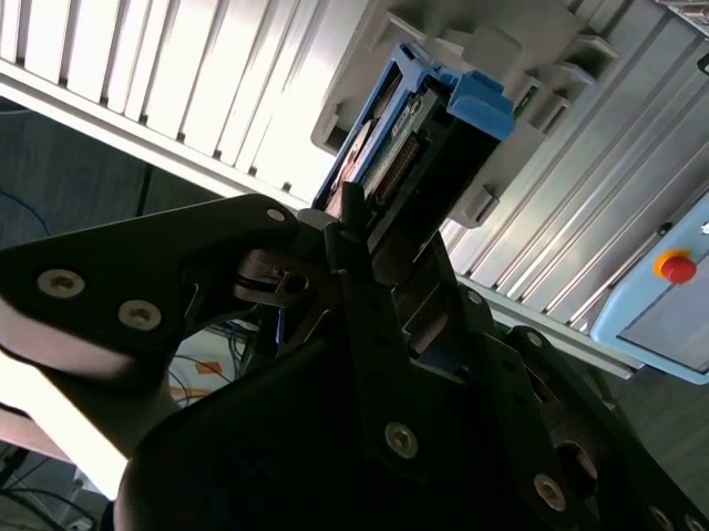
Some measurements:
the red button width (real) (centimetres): 3
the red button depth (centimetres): 45
